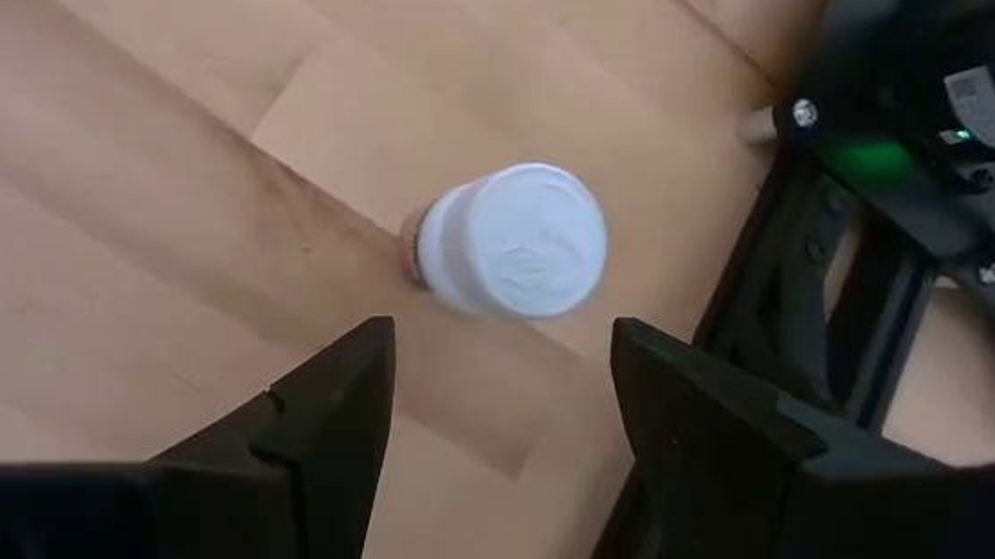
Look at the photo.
Where along the depth axis is the small white bottle at (x=505, y=244), counting from the camera, in centimeters? Roughly is fine.
=> 11cm.
